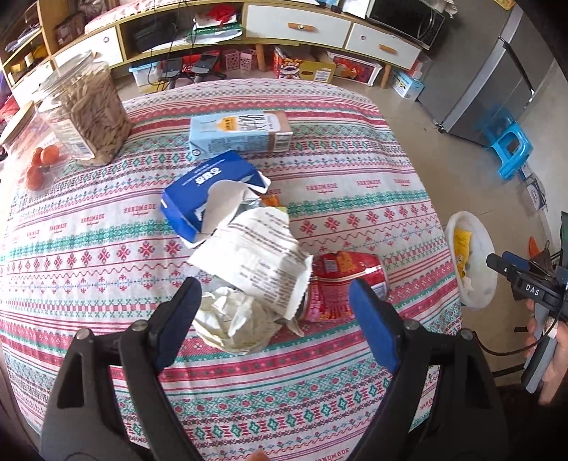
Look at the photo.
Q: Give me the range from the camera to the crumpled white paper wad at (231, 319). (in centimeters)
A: 13.4
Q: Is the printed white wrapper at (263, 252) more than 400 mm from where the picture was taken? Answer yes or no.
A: no
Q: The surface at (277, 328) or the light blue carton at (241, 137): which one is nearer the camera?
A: surface at (277, 328)
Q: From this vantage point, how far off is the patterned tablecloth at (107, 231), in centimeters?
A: 19.3
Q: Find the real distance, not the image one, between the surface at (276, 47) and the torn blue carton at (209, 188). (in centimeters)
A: 99.2
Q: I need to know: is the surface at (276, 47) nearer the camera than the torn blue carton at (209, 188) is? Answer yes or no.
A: no
